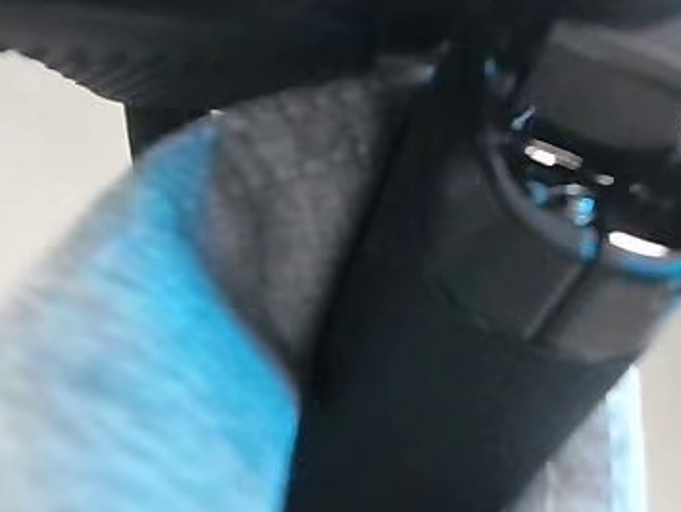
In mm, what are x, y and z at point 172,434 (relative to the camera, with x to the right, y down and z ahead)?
(-14, 15, 48)

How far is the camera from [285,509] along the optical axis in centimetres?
6.7

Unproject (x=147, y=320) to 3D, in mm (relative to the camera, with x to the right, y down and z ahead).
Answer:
(-17, 6, 50)

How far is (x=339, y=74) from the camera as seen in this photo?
6.4 cm

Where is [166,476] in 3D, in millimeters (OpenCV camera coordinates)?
(-14, 18, 46)

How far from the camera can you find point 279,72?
0.209 ft

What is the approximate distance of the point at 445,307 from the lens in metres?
0.054

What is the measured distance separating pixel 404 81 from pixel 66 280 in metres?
0.039

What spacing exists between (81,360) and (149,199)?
0.017 m

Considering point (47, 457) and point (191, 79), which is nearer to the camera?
point (47, 457)

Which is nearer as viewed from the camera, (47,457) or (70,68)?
(47,457)

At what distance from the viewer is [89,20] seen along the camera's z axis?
5.7 cm

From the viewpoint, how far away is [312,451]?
64 millimetres

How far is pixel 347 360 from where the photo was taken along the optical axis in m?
0.060

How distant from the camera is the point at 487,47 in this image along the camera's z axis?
0.184 ft

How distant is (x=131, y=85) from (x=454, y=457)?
0.054m

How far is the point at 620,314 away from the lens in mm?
52

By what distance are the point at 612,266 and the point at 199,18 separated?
4.4cm
